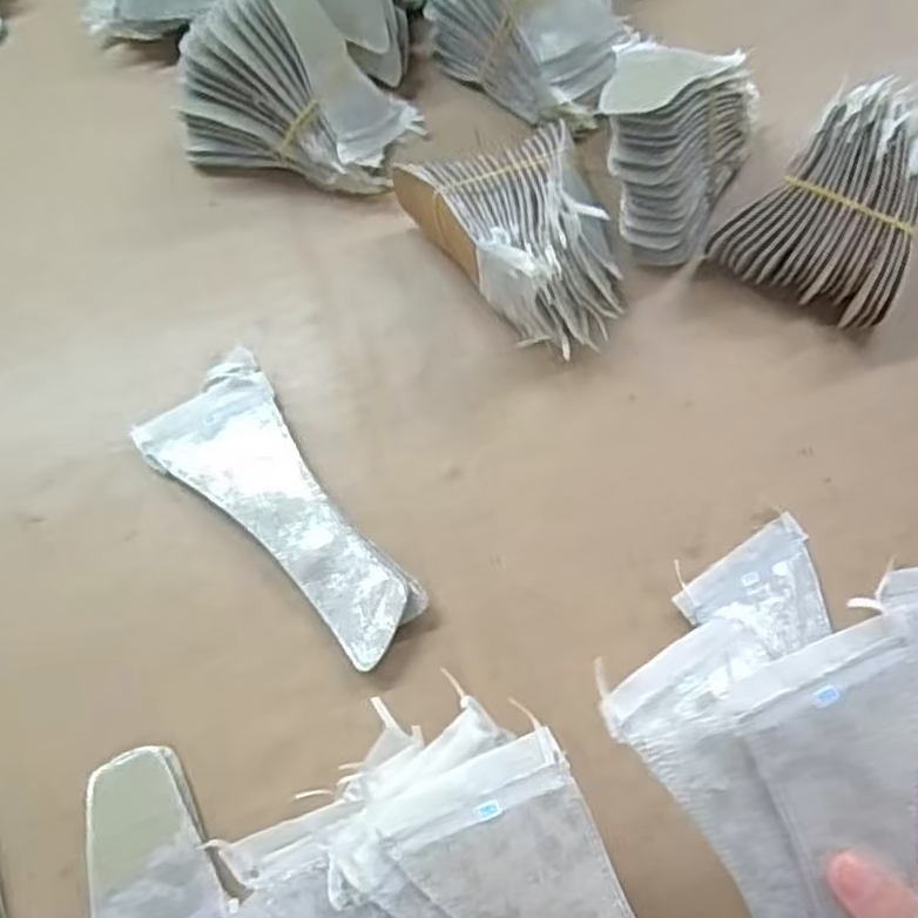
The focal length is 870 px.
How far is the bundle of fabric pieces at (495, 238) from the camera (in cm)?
43.8
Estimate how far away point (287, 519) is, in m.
0.405
